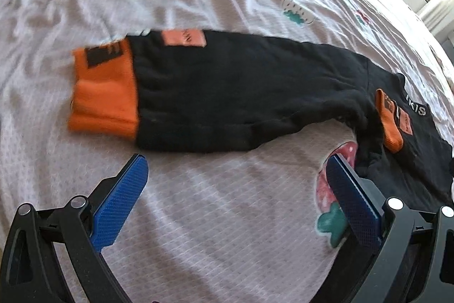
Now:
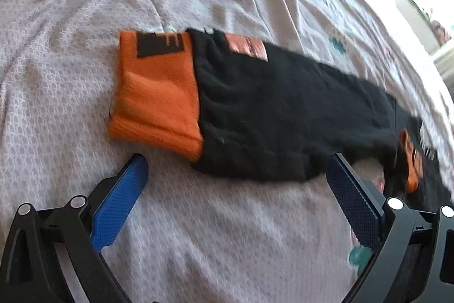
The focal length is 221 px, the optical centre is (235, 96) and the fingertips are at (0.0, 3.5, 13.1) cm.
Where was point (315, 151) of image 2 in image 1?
[258, 121]
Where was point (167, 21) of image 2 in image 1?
[113, 32]
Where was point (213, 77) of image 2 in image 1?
[149, 71]
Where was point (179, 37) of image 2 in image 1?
[119, 44]
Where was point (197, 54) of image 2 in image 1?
[135, 54]
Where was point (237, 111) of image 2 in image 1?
[171, 95]
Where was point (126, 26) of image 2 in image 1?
[78, 45]
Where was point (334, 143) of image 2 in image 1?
[282, 112]
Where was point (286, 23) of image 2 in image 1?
[229, 8]
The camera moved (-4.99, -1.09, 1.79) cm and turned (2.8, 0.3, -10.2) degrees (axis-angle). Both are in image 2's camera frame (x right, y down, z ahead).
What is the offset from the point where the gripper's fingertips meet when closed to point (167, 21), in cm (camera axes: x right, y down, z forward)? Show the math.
Same point in image 1: (113, 32)
Lens distortion: too large to triangulate
Depth by eye ≈ 16.5 cm
Right of the camera ≈ -5.5 cm
Down from the camera ≈ -6.1 cm
Offset = (right, down, depth) - fingertips = (-5.5, -6.1, 16.5) - (0.0, 3.5, 13.1) = (-5.5, -9.6, 3.4) cm
If I closed now, would that point be between the fingertips? no
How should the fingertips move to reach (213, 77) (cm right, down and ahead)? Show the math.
Same point in image 1: (149, 71)
Lens distortion: too large to triangulate
Depth by eye ≈ 14.9 cm
Right of the camera = (x - centre x) · depth / focal length = (213 - 235) · 14.9 / 221 = -1.5 cm
Down from the camera = (y - centre y) · depth / focal length = (77 - 96) · 14.9 / 221 = -1.3 cm
Offset = (right, down, depth) - fingertips = (-1.5, -1.3, 14.9) - (0.0, 3.5, 13.1) = (-1.5, -4.8, 1.8) cm
If I closed now, would that point be between the fingertips? no
